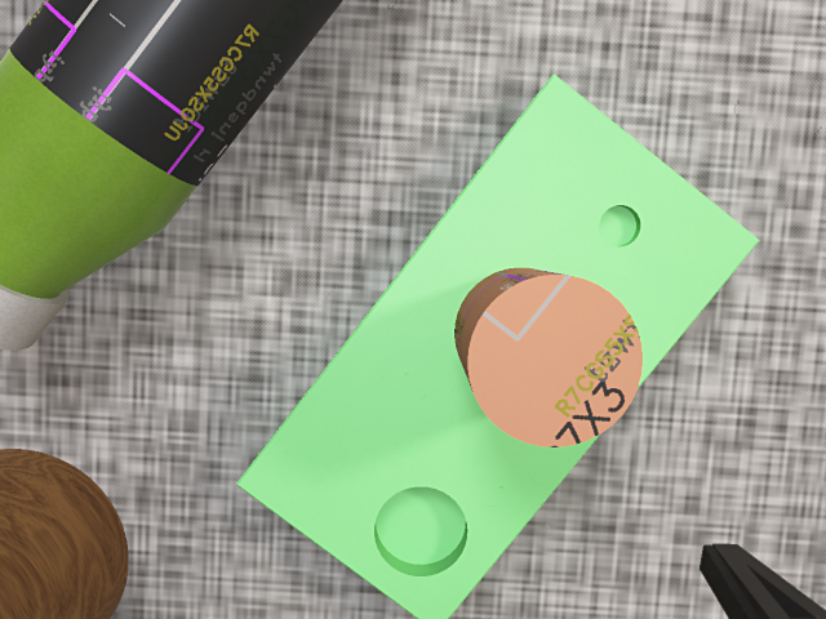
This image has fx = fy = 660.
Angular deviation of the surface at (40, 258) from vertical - 44 degrees
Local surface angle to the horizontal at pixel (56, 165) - 19 degrees
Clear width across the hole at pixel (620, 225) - 0.9 cm
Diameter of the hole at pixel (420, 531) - 2.2 cm
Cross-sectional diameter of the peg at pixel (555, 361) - 3.0 cm
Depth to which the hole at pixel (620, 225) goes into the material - 0.3 cm
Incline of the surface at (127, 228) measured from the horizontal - 69 degrees
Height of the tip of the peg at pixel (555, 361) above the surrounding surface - 3.9 cm
